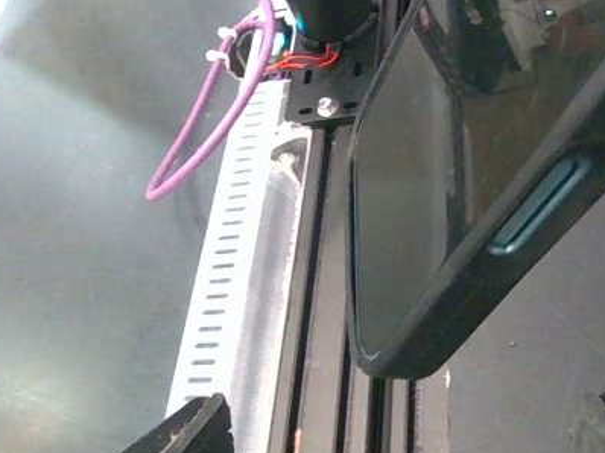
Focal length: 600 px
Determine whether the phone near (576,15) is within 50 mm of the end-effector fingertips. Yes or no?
No
